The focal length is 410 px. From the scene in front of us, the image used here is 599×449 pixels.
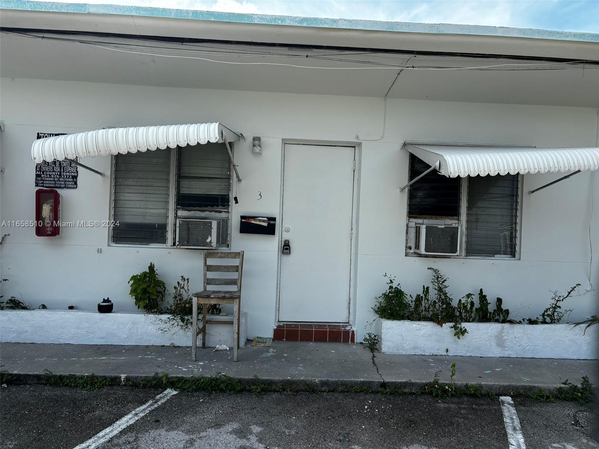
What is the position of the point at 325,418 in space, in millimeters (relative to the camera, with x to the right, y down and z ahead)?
(225, 1678, 3561)

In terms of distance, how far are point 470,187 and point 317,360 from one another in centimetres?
304

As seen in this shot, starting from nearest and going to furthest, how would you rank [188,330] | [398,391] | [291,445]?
[291,445], [398,391], [188,330]

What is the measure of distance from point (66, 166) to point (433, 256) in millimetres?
4916

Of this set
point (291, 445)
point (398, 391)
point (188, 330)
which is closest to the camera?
point (291, 445)

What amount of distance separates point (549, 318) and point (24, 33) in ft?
22.6

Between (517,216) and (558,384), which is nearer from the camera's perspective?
(558,384)

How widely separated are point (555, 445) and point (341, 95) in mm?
4311

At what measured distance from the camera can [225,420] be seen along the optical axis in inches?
137

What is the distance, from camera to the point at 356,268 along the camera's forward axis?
5383 mm

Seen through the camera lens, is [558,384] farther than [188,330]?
No

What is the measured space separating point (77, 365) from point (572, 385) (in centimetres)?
510

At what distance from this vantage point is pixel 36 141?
4.33 m

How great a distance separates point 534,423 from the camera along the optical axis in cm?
358

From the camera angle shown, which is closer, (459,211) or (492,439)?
(492,439)

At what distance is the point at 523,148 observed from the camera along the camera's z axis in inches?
206

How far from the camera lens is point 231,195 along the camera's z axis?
536 cm

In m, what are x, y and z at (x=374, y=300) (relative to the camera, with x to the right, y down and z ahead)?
(0.98, 0.99, 5.36)

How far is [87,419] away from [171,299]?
2.01 metres

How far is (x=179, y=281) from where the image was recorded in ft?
17.5

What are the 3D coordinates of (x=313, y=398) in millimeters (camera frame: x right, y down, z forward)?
(131, 1667, 3934)

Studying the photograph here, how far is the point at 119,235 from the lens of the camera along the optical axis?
5383 millimetres

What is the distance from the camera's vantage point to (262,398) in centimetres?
391
